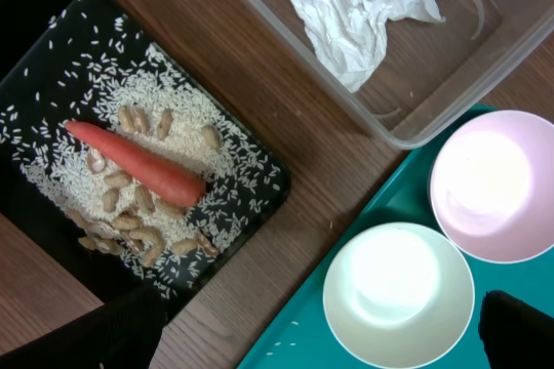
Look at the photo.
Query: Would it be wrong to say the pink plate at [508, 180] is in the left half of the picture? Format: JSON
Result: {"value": "yes"}
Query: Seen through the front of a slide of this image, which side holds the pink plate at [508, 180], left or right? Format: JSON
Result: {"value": "right"}
